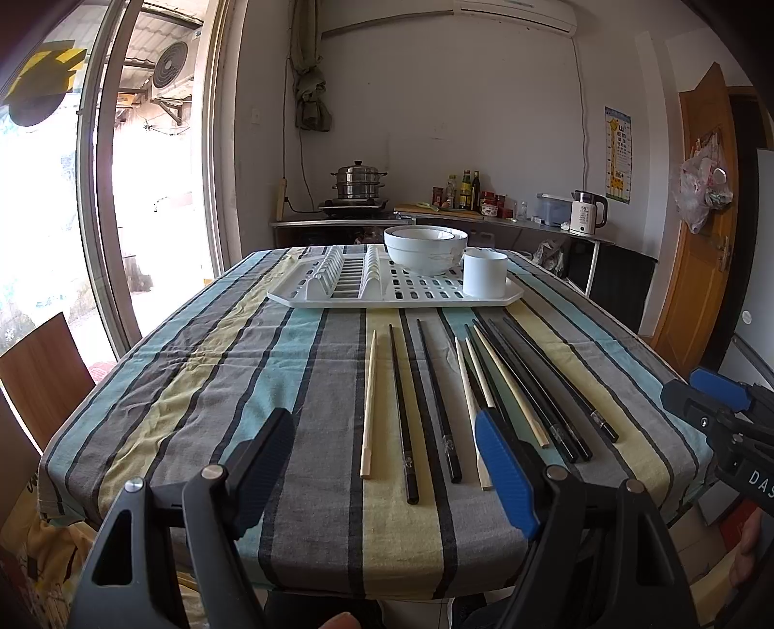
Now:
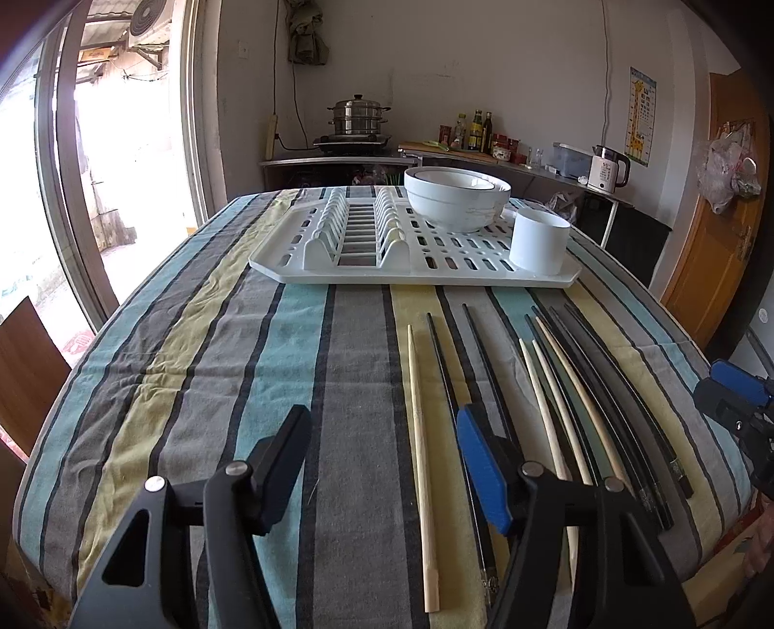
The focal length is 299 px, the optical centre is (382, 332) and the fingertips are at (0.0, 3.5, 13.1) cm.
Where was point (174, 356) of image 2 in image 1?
[212, 347]
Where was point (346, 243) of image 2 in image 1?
[338, 284]
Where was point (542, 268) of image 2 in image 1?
[486, 293]
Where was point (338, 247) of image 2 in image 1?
[332, 286]
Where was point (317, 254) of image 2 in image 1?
[316, 289]
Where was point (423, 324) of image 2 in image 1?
[385, 330]
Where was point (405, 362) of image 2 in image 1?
[368, 350]
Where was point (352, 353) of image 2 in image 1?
[334, 345]
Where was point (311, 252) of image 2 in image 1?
[311, 288]
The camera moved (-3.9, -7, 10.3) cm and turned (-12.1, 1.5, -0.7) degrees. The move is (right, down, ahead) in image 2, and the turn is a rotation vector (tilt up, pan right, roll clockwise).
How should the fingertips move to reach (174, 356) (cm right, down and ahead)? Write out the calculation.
Same point in image 1: (212, 347)
Lens distortion: large, but it has little effect on this depth
Corrected for the turn = (212, 347) rotated by (12.1, -1.5, 0.7) degrees = (199, 281)
Disparity in y = 281 − 356 = -75 px
Pixels from centre = 281 − 332 = -51 px
Depth = (focal length × move down − pixels from centre × move ahead) / disparity = (299 × (-7) − (-51) × 10.3) / (-75) = (-2093 − (-525.3)) / (-75) = -1567.7 / (-75) = 20.9 cm
Right of the camera ≈ -17.7 cm
Down from the camera ≈ 2.0 cm
From the fingertips = (right, down, depth) − fingertips = (-17.7, 2.0, 20.9) − (0.0, 3.5, 13.1) = (-17.7, -1.5, 7.8) cm
Would closing now pinch that exact spot? no
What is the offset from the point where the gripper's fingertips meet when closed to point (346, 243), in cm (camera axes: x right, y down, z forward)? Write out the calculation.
Same point in image 1: (338, 284)
Lens distortion: too large to triangulate
Estimated depth ≈ 34.9 cm
Right of the camera ≈ -4.4 cm
Down from the camera ≈ -10.9 cm
From the fingertips = (right, down, depth) − fingertips = (-4.4, -10.9, 34.9) − (0.0, 3.5, 13.1) = (-4.4, -14.4, 21.8) cm
Would closing now pinch that exact spot? no
